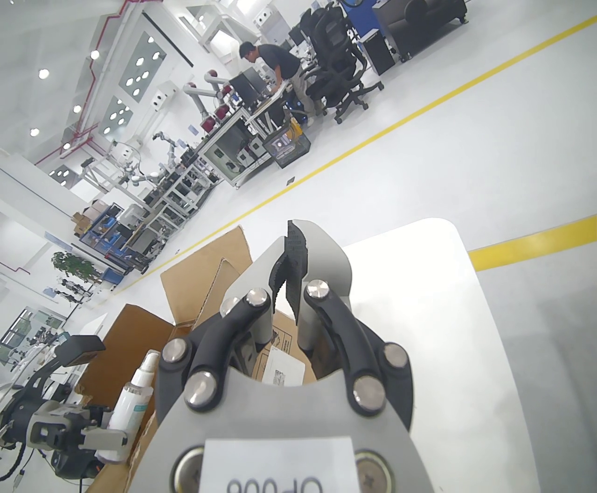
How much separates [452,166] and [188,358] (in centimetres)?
159.4

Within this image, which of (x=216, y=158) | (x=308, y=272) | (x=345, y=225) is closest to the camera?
(x=308, y=272)

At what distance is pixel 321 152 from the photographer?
2.55m

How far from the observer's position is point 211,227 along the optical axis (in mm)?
3460

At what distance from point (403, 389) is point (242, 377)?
46mm

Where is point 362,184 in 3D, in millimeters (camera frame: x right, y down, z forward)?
(539, -406, 1700)

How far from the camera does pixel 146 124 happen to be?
539.1 centimetres

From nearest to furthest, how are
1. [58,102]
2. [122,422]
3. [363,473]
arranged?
[363,473], [122,422], [58,102]

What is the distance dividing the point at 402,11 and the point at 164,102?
488.6cm

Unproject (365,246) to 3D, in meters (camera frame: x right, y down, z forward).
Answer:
(0.157, 0.019, 0.476)

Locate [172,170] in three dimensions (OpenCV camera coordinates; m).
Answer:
(-2.377, -1.348, 4.415)

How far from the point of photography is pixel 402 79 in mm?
2342

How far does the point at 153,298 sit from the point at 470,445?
3.67m

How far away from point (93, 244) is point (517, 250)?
588.4cm

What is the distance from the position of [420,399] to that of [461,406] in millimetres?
44

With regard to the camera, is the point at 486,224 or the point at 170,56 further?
the point at 170,56

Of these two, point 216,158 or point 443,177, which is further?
point 216,158

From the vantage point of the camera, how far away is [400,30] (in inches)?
90.30

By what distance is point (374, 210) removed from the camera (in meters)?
1.45

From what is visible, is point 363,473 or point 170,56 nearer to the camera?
point 363,473

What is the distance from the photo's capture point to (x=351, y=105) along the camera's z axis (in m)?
2.75

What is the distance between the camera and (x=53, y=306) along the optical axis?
431.2cm

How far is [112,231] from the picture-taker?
4343 millimetres
